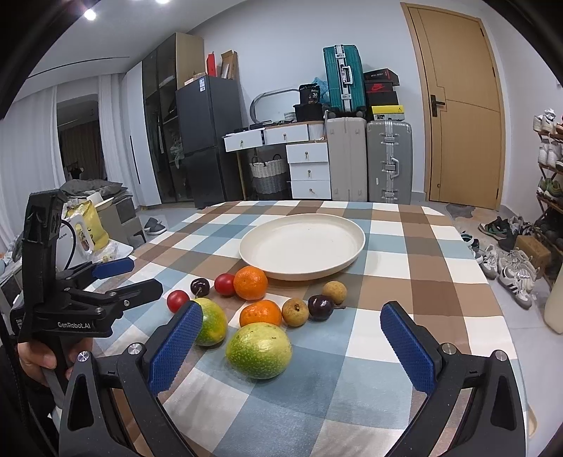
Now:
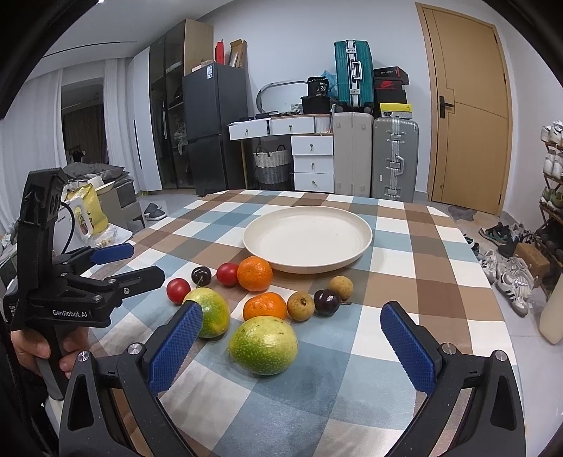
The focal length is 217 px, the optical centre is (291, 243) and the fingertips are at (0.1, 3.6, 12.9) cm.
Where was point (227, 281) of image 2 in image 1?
[225, 291]
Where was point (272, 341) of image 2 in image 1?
[265, 345]
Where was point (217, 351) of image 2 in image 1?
[217, 358]
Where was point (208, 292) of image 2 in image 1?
[205, 302]
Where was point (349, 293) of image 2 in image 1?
[342, 297]
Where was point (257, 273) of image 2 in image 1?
[252, 282]
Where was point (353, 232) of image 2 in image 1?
[347, 237]
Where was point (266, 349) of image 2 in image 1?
[260, 353]
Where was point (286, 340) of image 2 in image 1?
[279, 344]
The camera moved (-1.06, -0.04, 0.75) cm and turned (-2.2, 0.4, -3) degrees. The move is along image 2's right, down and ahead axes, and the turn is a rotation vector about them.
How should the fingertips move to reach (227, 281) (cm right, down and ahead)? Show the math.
Same point in image 1: (225, 291)
Lens distortion: small
Without the rotation = (225, 291) rotated by (2.2, -0.4, 3) degrees = (222, 279)
Shift in x = 222 - 227 = -5 px, too small to triangulate
Estimated depth ~ 26.0 cm
Right of the camera ~ -8.0 cm
Down from the camera ~ 4.7 cm
Offset = (right, down, depth) - fingertips = (-8.0, 4.7, 26.0) - (0.1, 3.6, 12.9) = (-8.1, 1.1, 13.1) cm
Between the fingers? no
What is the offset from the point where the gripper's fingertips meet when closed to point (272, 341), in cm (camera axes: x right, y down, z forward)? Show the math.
Same point in image 1: (265, 345)
Lens distortion: too large to triangulate
Estimated depth ~ 14.4 cm
Right of the camera ~ -1.4 cm
Down from the camera ~ 7.0 cm
Offset = (right, down, depth) - fingertips = (-1.4, 7.0, 14.4) - (0.1, 3.6, 12.9) = (-1.5, 3.4, 1.5) cm
Between the fingers? no
